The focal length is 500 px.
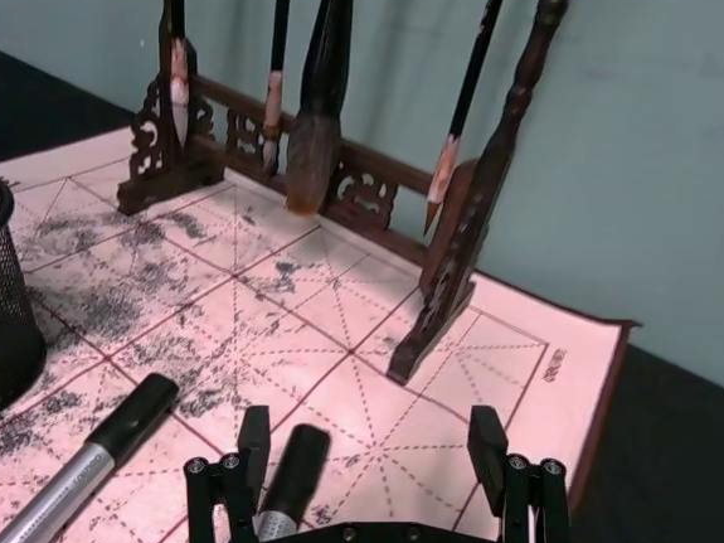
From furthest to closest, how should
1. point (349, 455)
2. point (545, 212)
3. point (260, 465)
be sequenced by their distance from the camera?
point (545, 212) > point (349, 455) > point (260, 465)

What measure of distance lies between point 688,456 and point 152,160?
1.339ft

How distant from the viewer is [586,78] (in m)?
0.319

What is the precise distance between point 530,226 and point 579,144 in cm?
6.9

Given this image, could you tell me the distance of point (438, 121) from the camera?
38.1 cm

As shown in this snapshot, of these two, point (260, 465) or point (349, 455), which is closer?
point (260, 465)

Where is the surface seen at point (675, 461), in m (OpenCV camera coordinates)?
(0.172, 0.105, 0.277)

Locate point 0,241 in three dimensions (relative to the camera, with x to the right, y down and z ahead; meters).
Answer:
(-0.157, -0.013, 0.209)

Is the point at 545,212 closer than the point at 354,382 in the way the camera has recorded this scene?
No

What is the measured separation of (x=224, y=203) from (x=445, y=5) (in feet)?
0.754

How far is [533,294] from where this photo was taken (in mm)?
388

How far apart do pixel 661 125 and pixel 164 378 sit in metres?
0.327

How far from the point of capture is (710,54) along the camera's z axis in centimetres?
28.4

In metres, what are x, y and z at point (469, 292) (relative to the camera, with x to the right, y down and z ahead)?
(0.073, 0.015, 0.343)

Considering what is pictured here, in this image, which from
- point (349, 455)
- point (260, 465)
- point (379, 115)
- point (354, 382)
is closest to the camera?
point (260, 465)

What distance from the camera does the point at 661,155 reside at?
31.7 centimetres

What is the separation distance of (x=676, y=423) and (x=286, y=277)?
0.859 ft

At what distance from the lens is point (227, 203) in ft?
1.379

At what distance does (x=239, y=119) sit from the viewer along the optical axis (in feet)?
1.127

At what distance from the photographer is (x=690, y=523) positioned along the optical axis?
249mm

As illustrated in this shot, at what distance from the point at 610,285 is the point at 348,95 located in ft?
0.827

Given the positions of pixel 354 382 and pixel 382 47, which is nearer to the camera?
pixel 354 382

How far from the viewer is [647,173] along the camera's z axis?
0.325m
